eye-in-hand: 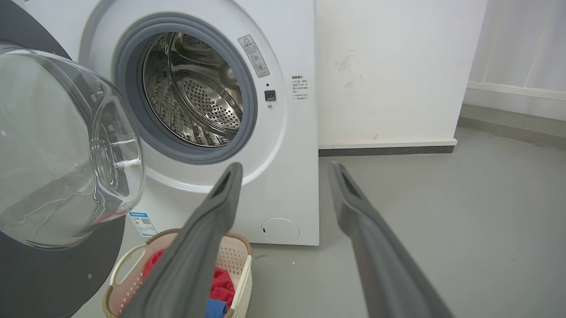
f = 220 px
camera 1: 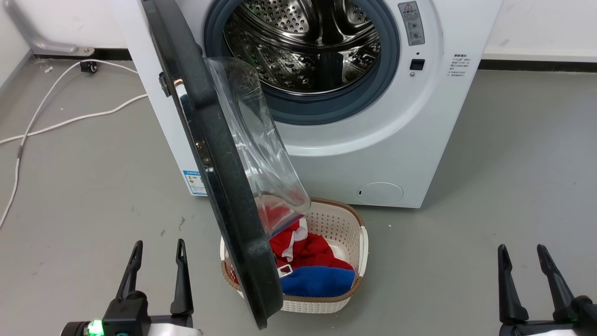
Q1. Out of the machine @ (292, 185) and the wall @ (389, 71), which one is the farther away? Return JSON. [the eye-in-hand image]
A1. {"value": "wall"}

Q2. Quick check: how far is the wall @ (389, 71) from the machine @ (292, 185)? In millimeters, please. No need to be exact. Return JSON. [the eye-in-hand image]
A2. {"value_mm": 724}

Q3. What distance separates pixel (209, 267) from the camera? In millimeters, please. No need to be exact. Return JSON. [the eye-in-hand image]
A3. {"value_mm": 72}

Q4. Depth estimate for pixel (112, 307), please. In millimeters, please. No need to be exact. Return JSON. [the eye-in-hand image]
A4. {"value_mm": 431}

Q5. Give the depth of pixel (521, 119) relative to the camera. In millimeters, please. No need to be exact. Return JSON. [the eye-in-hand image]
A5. {"value_mm": 1158}

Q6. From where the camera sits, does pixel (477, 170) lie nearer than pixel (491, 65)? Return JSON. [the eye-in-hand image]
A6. {"value": true}

